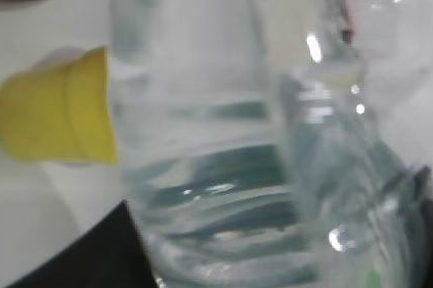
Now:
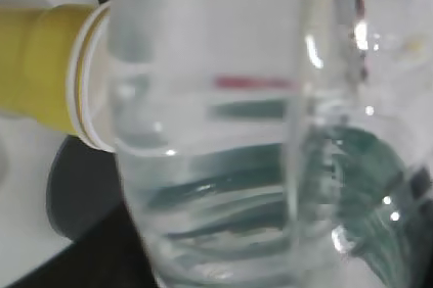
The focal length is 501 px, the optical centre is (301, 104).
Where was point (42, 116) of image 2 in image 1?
[96, 155]
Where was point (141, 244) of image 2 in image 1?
on the gripper
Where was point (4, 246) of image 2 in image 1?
hidden
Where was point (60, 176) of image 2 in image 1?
hidden
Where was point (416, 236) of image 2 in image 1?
on the gripper
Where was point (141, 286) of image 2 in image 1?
on the gripper
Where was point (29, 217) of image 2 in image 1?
hidden
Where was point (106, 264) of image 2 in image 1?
on the gripper
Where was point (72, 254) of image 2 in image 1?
on the gripper
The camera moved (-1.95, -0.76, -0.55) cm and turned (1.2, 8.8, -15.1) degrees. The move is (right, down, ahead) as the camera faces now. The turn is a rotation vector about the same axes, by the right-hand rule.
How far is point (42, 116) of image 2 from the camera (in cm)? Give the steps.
Same point in image 1: (96, 155)
Lens distortion: small
Without the rotation = (96, 155) rotated by (-1.2, -8.8, 15.1) degrees = (-9, 100)
Disparity in x = -9 - 42 = -51 px
Pixels from centre = -9 - 301 = -310 px
Depth = (focal length × move right - pixels from centre × move ahead) / disparity = (501 × (-1.95) - (-310) × (-0.55)) / (-51) = (-976.95 - 170.5) / (-51) = -1147.45 / (-51) = 22.5 cm
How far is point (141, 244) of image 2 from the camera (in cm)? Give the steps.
Same point in image 1: it moves with the camera, so can't triangulate
Depth by eye ≈ 9.3 cm
